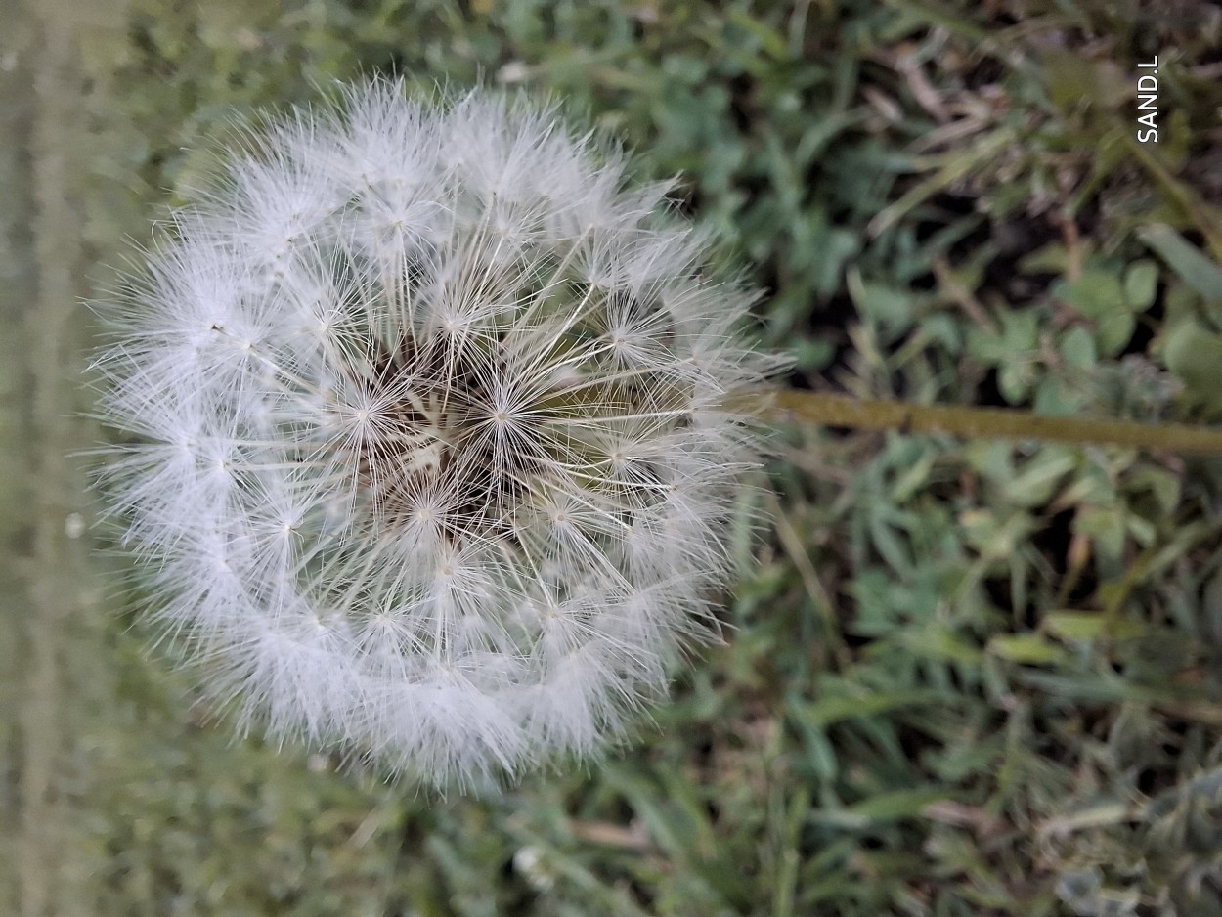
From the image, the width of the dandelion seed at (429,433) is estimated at 48 millimeters.
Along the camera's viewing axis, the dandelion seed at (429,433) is 83 millimeters out.
